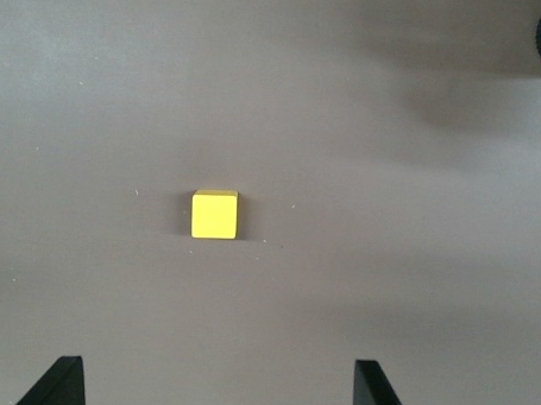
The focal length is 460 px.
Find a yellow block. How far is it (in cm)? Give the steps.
Position in the image: (215, 207)
Endpoints: (214, 190), (214, 238)
Size in pixels = 238 - 190 = 48 px
Physical size ≈ 5.4 cm
Distance = focal length * physical size / size in pixels = 460 * 5.4 / 48 = 51.8 cm
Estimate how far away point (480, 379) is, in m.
0.61
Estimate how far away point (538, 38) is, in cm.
53.6
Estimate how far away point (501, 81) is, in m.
0.55
